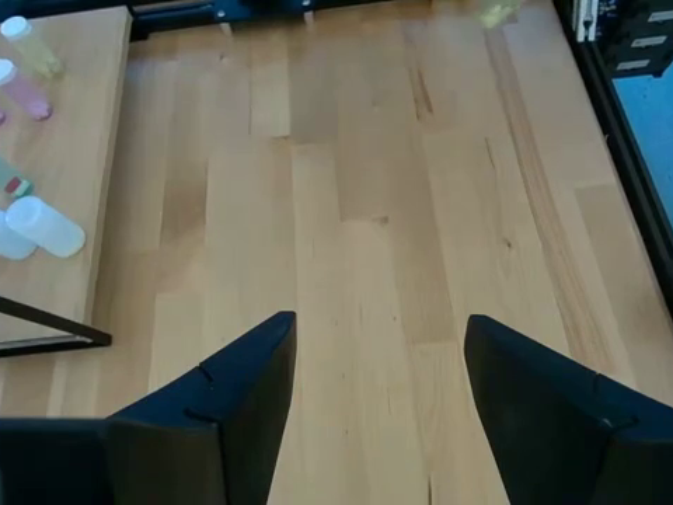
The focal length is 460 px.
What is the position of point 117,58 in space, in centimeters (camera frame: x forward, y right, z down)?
(51.4, -24.8, -22.0)

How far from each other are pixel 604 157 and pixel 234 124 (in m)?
0.400

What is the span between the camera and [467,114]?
1.630 ft

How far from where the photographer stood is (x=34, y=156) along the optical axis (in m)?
0.469

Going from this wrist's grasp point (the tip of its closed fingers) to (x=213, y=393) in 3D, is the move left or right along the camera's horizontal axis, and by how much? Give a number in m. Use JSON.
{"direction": "left", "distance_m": 0.029}

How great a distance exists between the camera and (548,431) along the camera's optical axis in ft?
0.228

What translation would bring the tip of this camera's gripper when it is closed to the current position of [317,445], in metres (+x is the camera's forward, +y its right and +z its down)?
(0.270, -0.027, 0.142)

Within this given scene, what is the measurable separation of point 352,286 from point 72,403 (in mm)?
278

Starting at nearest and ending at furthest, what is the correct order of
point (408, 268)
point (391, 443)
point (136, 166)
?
1. point (391, 443)
2. point (408, 268)
3. point (136, 166)

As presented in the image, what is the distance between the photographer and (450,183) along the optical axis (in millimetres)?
465

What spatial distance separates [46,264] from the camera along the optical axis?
0.418 m

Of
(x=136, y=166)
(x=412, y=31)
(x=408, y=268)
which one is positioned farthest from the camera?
(x=412, y=31)

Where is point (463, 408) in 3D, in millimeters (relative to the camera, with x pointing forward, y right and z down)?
(380, 107, 132)

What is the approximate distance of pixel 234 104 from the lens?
534mm

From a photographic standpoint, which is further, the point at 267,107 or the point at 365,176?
the point at 267,107

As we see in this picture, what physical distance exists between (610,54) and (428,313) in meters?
0.529

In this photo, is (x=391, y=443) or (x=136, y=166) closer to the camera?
(x=391, y=443)

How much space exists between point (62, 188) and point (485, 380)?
47.7 centimetres

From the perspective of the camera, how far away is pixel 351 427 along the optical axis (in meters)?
0.383

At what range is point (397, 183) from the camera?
47.1 centimetres

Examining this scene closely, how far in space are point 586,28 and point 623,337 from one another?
0.355 m

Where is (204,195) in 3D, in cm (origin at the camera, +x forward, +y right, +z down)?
(48.7, -14.2, -6.1)

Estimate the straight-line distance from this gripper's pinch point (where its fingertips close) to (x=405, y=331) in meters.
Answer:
0.310

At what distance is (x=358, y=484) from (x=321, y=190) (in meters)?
0.279

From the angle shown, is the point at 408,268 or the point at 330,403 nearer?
the point at 330,403

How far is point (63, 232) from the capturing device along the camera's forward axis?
1.312 feet

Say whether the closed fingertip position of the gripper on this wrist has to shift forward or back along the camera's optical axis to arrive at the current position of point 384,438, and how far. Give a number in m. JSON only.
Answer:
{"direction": "forward", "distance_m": 0.267}
